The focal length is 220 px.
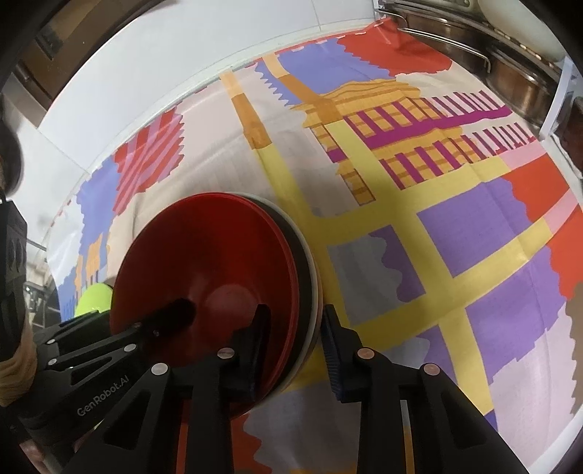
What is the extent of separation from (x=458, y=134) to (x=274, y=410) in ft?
1.06

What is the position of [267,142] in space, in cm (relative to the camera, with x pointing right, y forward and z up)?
(-3.1, 22.9, 12.1)

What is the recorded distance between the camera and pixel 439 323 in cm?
13.0

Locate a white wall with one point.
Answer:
(182, 55)

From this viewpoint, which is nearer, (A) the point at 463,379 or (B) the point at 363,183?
(A) the point at 463,379

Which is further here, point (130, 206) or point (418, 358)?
point (130, 206)

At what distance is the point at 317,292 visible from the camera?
0.10 meters

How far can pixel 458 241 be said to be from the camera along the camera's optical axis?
14.5cm

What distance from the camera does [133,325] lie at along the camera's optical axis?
0.323 feet

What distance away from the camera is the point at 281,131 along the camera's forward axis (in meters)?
0.23

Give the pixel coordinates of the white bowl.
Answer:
(316, 277)

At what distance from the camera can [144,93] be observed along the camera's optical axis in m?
0.27

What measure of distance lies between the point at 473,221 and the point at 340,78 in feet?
0.90

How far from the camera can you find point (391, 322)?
140mm

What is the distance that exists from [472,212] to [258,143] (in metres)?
0.23

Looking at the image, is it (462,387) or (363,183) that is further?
(363,183)

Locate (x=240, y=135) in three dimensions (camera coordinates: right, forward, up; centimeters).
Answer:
(-6.8, 24.7, 14.2)

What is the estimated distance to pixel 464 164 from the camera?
0.17 metres

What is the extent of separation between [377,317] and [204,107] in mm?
422
